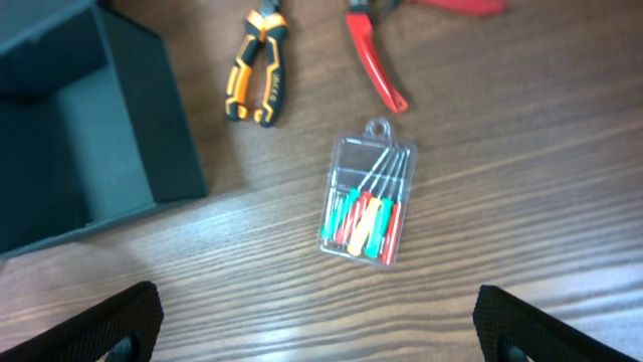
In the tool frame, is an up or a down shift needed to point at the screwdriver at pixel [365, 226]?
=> Down.
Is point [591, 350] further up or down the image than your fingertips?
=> Down.
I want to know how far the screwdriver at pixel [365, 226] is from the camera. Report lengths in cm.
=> 28.6 cm.
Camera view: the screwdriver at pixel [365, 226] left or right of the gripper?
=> Right.
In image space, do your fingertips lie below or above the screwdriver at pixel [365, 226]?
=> Below.
